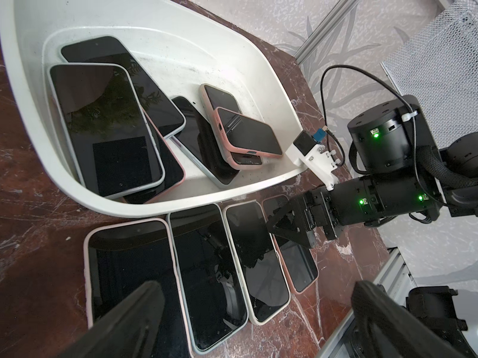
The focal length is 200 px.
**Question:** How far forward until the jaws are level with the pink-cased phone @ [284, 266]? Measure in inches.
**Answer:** 6.4 in

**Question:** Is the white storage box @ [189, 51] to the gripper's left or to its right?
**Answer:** Left

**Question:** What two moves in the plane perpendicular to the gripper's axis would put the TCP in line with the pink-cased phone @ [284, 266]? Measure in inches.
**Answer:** 1.8 in right, 6.8 in down

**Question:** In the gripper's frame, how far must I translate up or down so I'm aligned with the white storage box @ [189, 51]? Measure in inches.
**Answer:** 4.5 in up

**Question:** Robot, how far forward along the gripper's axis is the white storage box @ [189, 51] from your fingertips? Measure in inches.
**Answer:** 13.9 in

